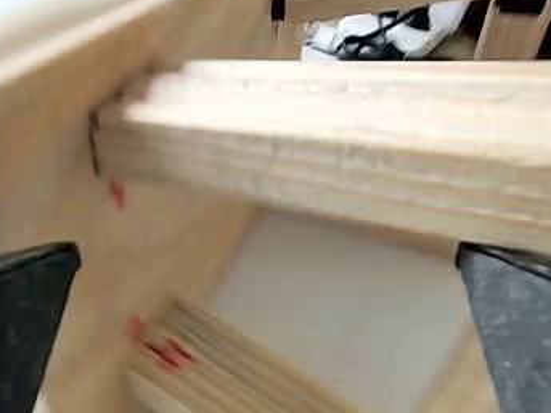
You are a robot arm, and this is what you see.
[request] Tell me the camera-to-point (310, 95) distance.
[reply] 9.9 cm
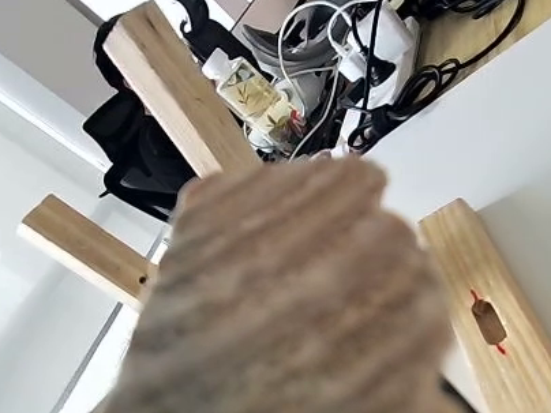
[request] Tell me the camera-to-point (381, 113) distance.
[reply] 49.2 cm
